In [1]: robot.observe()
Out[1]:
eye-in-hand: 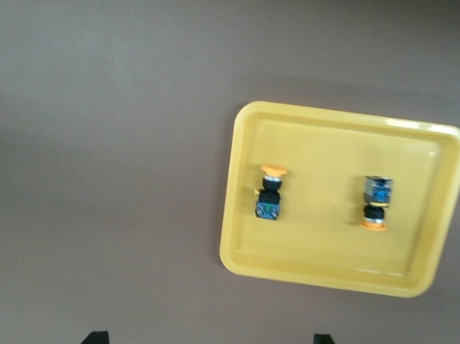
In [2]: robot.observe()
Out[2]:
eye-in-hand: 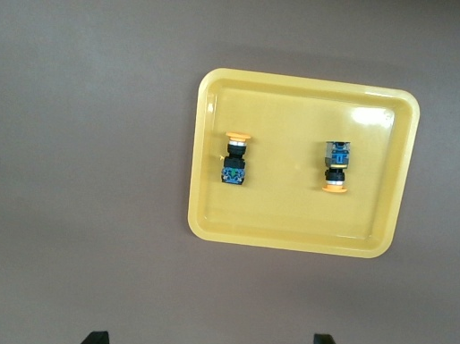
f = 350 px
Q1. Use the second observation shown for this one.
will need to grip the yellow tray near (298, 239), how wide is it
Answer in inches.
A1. 13.2 inches

